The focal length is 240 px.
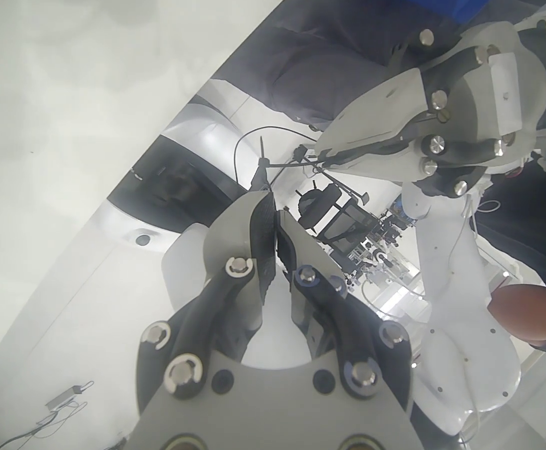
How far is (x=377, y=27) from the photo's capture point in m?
0.518

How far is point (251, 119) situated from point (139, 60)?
3.854 ft

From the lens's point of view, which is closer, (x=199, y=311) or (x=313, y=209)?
(x=199, y=311)

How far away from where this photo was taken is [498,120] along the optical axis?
111 mm

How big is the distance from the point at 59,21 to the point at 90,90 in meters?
0.060

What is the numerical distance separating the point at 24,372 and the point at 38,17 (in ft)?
7.024

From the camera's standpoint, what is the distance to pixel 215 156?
842mm

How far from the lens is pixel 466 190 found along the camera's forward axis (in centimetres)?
12.5

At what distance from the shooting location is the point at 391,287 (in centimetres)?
424.4

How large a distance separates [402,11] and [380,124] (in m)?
0.609

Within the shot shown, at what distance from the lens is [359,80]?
19.77 inches

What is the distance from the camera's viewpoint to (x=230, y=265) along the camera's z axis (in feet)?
0.292

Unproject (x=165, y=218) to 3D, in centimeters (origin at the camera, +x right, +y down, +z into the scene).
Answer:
(-41.5, -2.5, 92.4)

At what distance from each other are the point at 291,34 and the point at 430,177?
65.4 centimetres

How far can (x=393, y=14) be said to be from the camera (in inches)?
19.03

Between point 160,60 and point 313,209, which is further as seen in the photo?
point 313,209

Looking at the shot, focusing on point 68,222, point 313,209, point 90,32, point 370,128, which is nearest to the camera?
point 370,128

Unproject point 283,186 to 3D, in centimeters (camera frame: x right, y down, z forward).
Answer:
(9.3, -34.2, 214.6)

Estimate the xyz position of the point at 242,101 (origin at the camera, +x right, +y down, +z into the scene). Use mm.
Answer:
(-156, -631, 1200)

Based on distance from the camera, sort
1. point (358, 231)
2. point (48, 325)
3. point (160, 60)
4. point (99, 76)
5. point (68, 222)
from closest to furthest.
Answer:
point (99, 76), point (160, 60), point (68, 222), point (48, 325), point (358, 231)

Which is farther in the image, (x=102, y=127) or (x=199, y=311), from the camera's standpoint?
(x=102, y=127)

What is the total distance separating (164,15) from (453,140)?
0.891 feet

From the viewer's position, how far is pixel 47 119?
21.3cm
